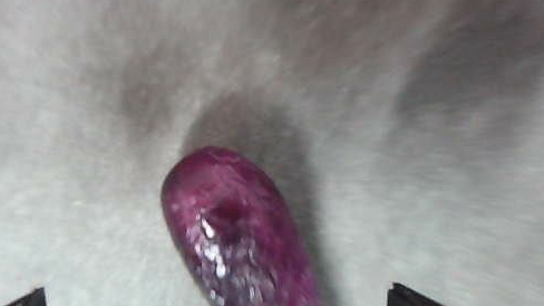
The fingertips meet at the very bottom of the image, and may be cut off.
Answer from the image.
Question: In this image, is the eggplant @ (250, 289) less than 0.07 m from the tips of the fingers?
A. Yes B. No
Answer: A

